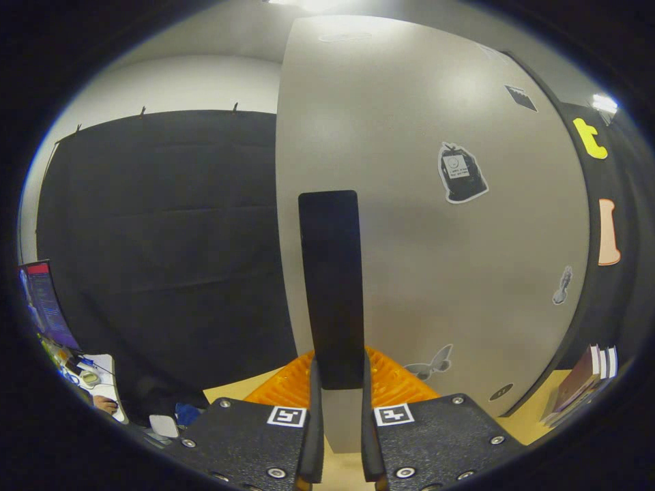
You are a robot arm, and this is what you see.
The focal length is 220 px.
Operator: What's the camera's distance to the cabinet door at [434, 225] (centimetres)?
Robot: 13.5 cm.
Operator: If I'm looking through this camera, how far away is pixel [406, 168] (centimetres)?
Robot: 13.9 cm.
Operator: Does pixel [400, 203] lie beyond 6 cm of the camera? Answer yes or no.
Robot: Yes.
